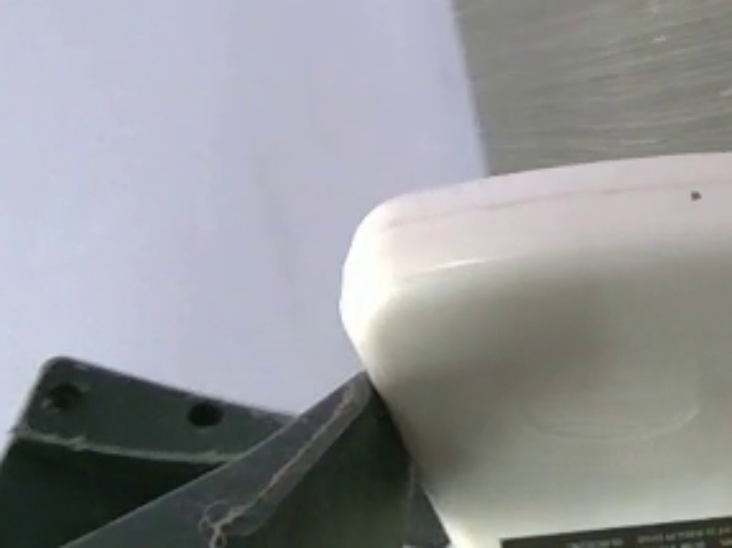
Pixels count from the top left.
Euclidean the point at (368, 100)–the point at (355, 403) (meters): 0.674
closer to viewer the point at (355, 403) vs the point at (401, 141): point at (355, 403)
the point at (478, 401) compared to the point at (105, 511), nearer: point at (478, 401)
